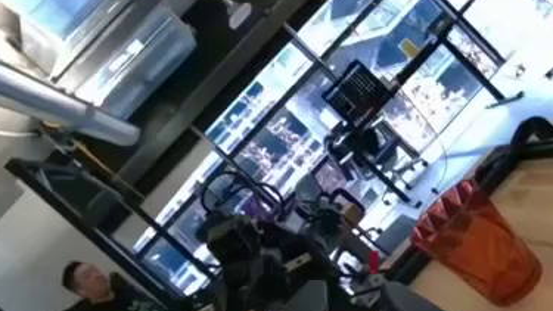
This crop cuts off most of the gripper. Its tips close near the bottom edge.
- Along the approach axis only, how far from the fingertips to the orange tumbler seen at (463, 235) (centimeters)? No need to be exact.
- I'd say 34 cm.
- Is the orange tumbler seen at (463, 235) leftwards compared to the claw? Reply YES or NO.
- NO
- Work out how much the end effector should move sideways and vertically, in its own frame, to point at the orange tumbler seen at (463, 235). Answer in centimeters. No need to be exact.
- It's 13 cm right and 12 cm down.
